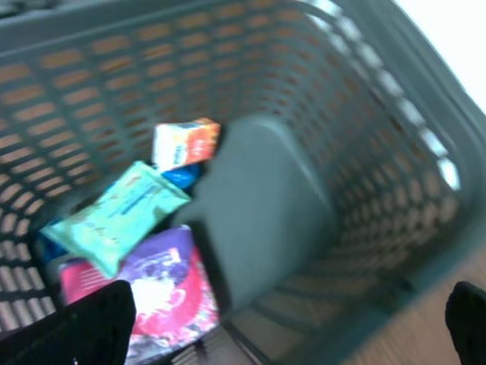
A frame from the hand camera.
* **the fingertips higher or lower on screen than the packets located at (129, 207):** lower
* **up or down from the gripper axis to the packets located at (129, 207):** down
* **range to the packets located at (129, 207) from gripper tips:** 0.311 meters
